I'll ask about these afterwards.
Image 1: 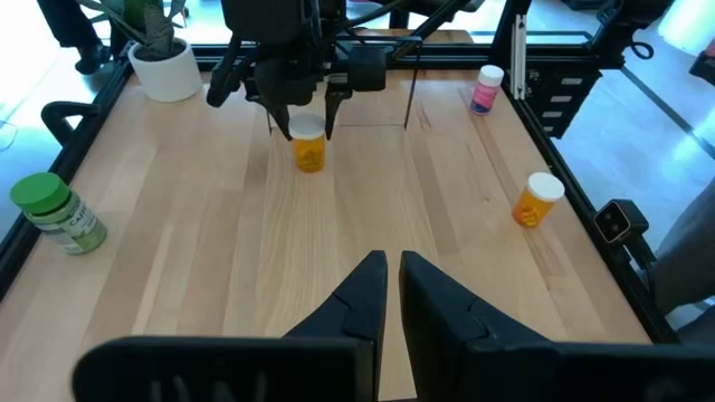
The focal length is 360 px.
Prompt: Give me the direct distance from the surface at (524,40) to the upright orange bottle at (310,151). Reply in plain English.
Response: roughly 52.8 centimeters

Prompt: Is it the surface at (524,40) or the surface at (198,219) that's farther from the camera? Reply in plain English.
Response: The farther one is the surface at (524,40).

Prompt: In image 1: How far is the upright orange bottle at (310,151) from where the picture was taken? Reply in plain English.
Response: Roughly 44.9 centimeters from the viewpoint.

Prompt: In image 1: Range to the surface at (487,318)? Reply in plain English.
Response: It's roughly 6.5 centimeters from the lens.

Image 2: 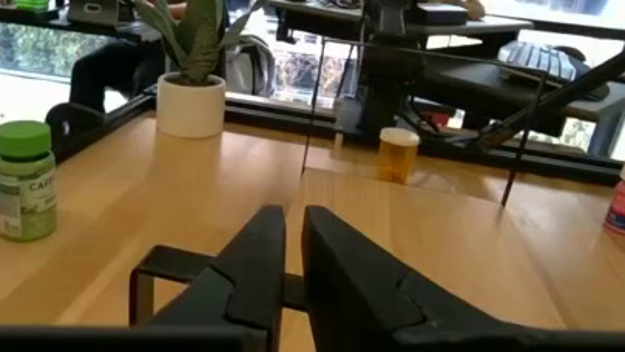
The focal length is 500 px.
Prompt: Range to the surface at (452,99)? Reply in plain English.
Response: Estimated at 86.4 centimeters.

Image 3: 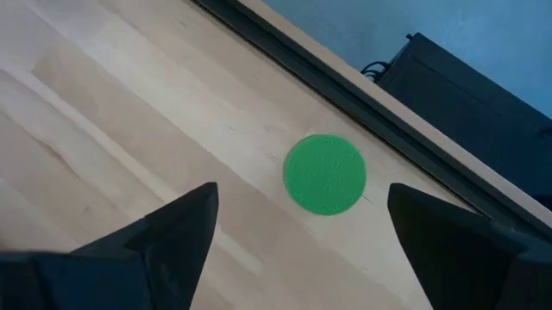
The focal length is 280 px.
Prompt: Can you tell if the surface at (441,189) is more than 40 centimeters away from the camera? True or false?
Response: false

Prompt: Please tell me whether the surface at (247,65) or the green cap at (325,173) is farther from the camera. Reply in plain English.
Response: The surface at (247,65), I'd say.

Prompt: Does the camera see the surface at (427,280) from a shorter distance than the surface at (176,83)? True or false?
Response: true

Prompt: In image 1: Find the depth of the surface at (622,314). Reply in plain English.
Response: The camera is 42.2 centimeters from the surface at (622,314).

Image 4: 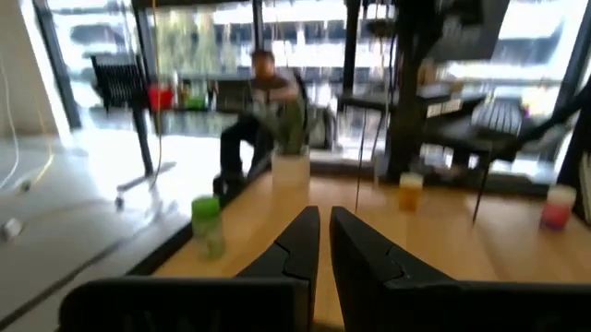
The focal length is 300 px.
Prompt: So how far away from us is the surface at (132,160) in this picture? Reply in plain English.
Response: The surface at (132,160) sits about 343.3 centimeters away.

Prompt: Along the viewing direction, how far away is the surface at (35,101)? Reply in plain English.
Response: Looks like 362.0 centimeters.

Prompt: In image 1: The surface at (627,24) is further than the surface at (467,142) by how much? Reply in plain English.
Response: 9.6 centimeters.

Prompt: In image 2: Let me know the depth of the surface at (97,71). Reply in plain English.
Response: Roughly 226.6 centimeters.

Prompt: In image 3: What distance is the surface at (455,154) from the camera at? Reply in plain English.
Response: The surface at (455,154) sits about 22.1 centimeters away.

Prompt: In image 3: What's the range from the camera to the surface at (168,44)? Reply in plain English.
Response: Its depth is about 25.8 centimeters.

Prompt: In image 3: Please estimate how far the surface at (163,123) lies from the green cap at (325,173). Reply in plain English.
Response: That's roughly 17.1 centimeters.

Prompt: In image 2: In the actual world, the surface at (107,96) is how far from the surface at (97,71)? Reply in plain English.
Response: approx 13.1 centimeters

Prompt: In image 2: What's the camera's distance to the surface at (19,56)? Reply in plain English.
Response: About 305.6 centimeters from the camera.

